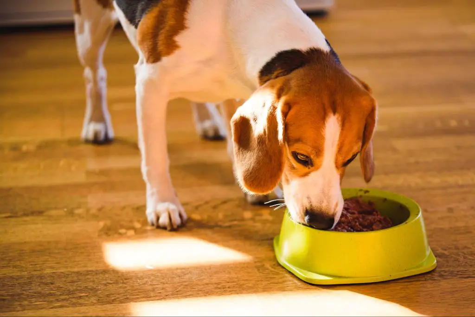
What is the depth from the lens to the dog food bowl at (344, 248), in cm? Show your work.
Opposite edges: (273, 242), (426, 229)
Physical span across the line of sight ≈ 18.8 cm
Span in the image = √((426 − 273)² + (242 − 229)²) = 154 px
Focal length ≈ 1260 px
Distance = focal length × physical span ÷ span in the image = 1260 × 18.8 ÷ 154 = 153.8 cm
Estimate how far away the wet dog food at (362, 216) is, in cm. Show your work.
Opposite edges: (335, 225), (392, 225)
Physical span across the line of sight ≈ 7.3 cm
Span in the image = 392 − 335 = 57 px
Distance = focal length × physical span ÷ span in the image = 1260 × 7.3 ÷ 57 = 161.4 cm
